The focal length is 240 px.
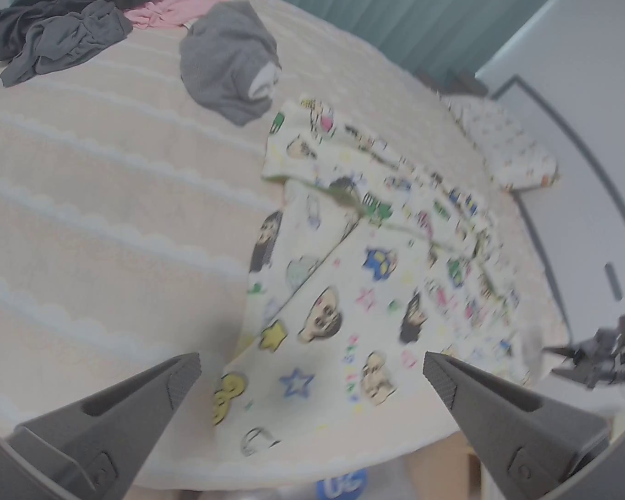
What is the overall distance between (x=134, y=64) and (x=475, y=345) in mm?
643

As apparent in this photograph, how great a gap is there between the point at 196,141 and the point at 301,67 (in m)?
0.356

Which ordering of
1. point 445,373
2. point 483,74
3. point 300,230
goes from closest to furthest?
point 445,373
point 300,230
point 483,74

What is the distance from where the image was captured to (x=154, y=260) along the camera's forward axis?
0.535 feet

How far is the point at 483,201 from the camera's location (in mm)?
515

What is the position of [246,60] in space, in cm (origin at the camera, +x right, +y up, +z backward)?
(-8.0, 23.0, -23.3)

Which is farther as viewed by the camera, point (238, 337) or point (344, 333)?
point (344, 333)

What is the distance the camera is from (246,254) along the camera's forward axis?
0.669ft

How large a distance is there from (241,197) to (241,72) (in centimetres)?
16.1

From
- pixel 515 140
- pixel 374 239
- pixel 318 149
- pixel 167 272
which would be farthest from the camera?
pixel 515 140

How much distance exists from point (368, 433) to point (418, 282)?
7.21 inches

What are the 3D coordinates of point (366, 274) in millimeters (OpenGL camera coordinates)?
(57, -26, -244)

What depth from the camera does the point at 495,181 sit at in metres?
0.825

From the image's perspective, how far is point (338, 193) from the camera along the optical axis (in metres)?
0.270

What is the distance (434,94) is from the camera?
109.7 cm

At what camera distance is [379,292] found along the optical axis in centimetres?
24.4

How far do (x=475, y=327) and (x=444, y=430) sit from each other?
16.2 centimetres

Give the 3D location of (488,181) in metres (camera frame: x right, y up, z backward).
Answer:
(0.683, 0.258, -0.769)

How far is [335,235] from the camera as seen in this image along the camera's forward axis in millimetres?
259

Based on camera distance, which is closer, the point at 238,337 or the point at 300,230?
the point at 238,337

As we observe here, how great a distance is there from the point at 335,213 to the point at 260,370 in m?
0.184

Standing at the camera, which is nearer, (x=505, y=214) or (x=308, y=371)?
(x=308, y=371)

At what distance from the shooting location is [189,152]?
0.220m
